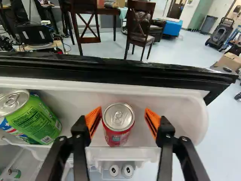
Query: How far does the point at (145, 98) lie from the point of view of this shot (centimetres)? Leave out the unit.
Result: 17.2
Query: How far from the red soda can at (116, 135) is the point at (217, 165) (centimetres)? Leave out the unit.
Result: 115.6
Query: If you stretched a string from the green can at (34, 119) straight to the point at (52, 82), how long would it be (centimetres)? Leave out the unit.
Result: 6.8
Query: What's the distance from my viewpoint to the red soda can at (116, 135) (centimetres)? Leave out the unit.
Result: 14.3
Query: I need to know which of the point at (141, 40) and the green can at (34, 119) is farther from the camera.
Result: point at (141, 40)
